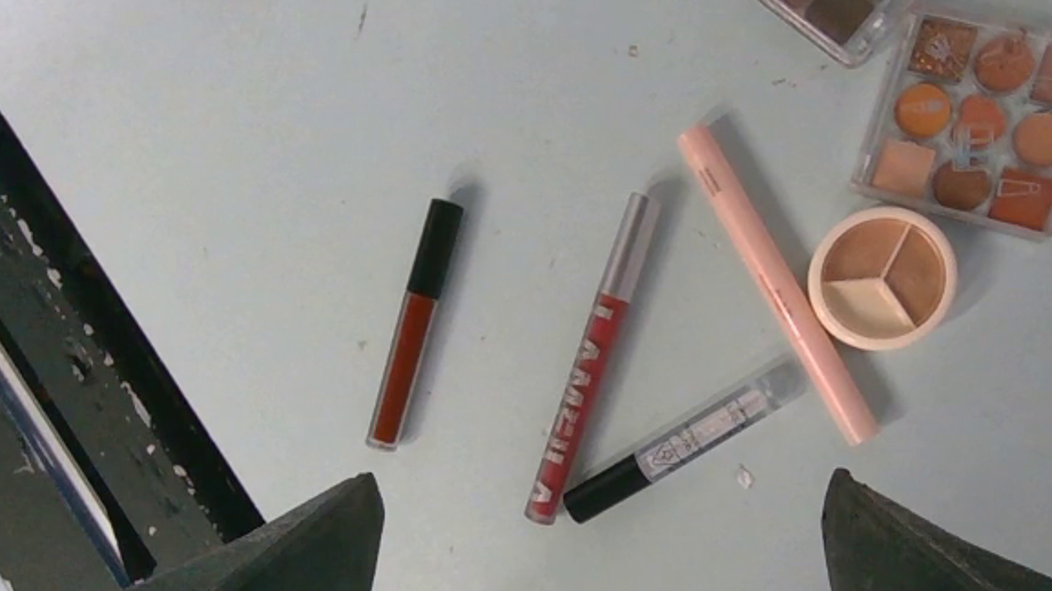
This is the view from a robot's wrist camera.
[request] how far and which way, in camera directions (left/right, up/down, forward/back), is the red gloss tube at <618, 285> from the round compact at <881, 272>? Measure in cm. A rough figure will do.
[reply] left 9, down 0 and forward 2
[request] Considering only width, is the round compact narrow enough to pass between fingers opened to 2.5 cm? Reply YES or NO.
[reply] NO
